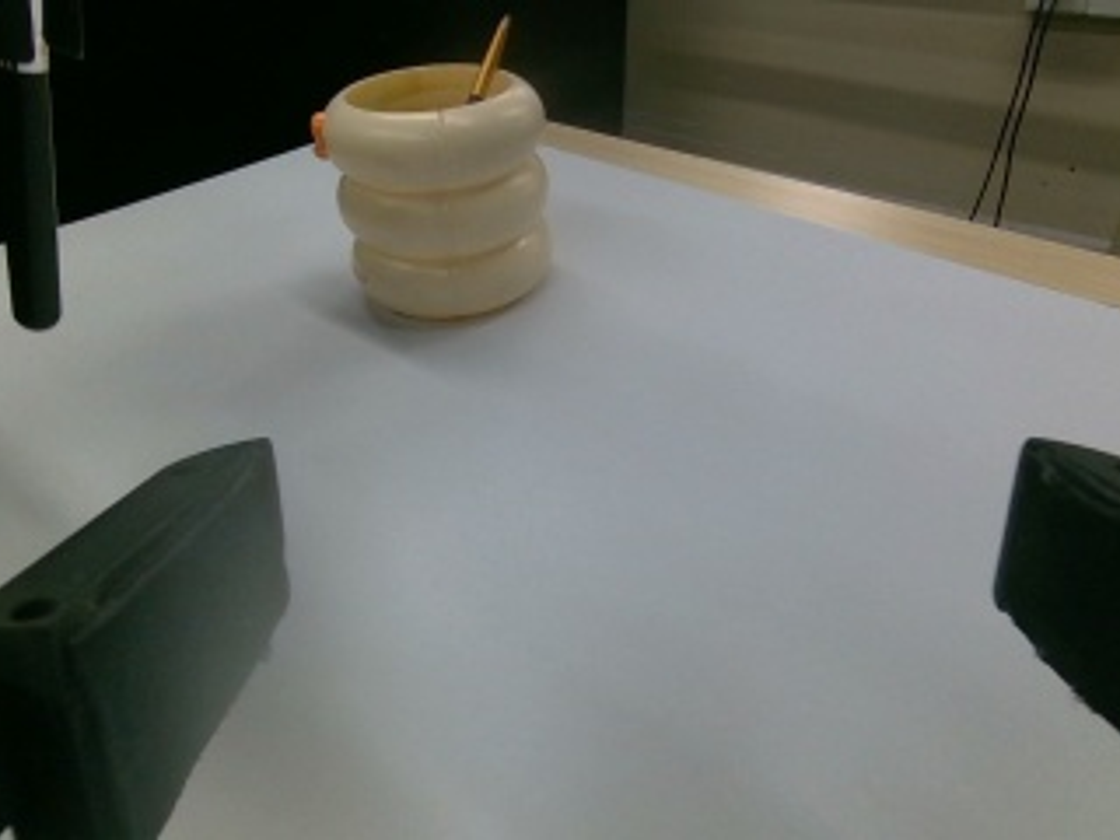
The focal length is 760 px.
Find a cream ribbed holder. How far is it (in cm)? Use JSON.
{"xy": [442, 190], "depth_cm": 32.9}
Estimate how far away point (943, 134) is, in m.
1.340
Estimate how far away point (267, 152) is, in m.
0.920
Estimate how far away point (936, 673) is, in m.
0.208
